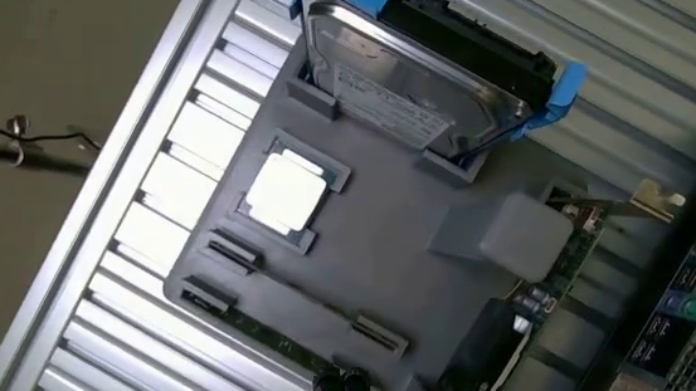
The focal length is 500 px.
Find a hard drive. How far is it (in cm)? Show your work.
Pixel: (419, 72)
Edges: (302, 7), (520, 123)
Size in pixels = sqrt((520 - 302)**2 + (123 - 7)**2) = 247 px
Real size ~ 9.9 cm
Distance from the camera = focal length * real size / size in pixels = 500 * 9.9 / 247 = 20.0 cm
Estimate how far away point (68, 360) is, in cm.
35.3
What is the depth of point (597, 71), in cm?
32.6
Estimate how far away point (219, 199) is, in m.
0.335
